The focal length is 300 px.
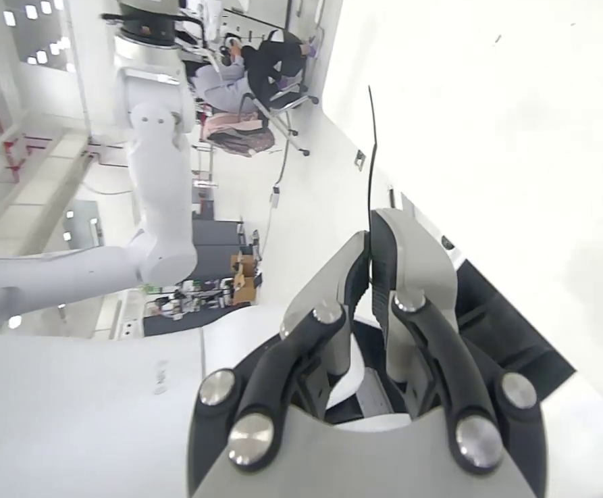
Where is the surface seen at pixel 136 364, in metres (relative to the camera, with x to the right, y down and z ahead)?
(-0.177, 0.127, 0.404)

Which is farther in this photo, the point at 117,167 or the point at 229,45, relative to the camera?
the point at 117,167

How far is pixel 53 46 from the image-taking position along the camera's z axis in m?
5.767

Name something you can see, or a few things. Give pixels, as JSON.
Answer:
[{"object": "zip tie", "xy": [370, 184]}]

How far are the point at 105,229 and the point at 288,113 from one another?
14.908 ft

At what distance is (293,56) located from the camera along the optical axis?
8.640 ft

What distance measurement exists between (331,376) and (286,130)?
10.166 feet

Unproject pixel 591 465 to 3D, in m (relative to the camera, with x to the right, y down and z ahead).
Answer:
(0.497, 0.374, 0.447)

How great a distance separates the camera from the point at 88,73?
605.7cm

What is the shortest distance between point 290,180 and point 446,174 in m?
3.090

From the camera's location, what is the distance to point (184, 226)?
1.931ft

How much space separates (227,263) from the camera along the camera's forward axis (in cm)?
495.2

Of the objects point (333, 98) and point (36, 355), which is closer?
point (36, 355)

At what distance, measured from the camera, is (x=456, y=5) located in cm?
31.1

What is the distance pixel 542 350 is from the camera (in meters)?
0.521

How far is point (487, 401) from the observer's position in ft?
0.193

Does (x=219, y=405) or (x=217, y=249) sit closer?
(x=219, y=405)

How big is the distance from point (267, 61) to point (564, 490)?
9.808 feet
